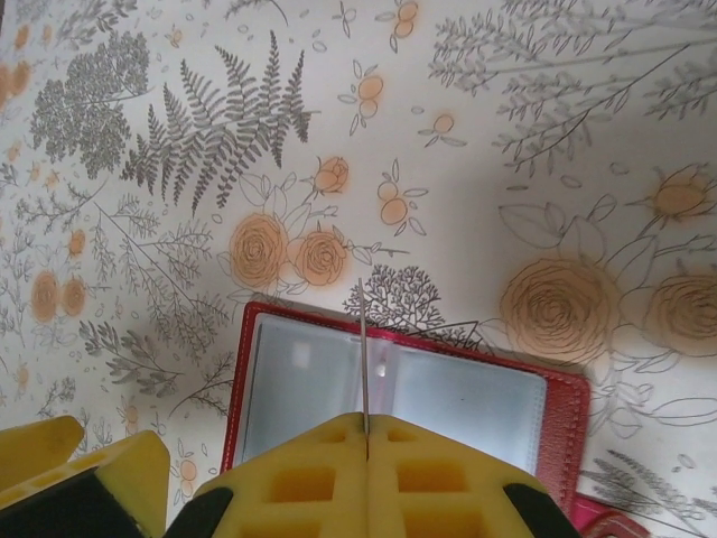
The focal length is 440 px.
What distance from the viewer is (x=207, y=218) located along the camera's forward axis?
251 mm

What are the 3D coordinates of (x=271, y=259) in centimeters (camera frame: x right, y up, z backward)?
(-4.6, 0.5, -22.5)

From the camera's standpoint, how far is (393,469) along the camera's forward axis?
6.9 centimetres

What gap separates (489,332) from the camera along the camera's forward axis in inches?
6.66

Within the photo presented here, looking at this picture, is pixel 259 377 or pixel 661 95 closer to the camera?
pixel 661 95

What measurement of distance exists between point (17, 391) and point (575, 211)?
41.2cm

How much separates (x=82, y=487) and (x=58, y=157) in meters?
0.30

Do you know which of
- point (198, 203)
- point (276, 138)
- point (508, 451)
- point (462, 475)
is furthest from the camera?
point (198, 203)

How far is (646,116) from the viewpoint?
0.15 m

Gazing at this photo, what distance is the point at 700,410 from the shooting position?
13.5cm

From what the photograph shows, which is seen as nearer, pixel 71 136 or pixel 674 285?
pixel 674 285

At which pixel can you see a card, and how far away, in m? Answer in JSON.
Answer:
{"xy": [462, 406], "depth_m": 0.171}

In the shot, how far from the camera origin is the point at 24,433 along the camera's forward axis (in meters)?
0.21

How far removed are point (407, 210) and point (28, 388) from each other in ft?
1.10

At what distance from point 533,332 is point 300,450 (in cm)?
11.4

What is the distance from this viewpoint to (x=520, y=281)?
16.5cm

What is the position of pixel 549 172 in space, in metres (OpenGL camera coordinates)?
(0.070, 0.036, -0.163)

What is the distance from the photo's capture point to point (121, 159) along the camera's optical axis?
0.975ft
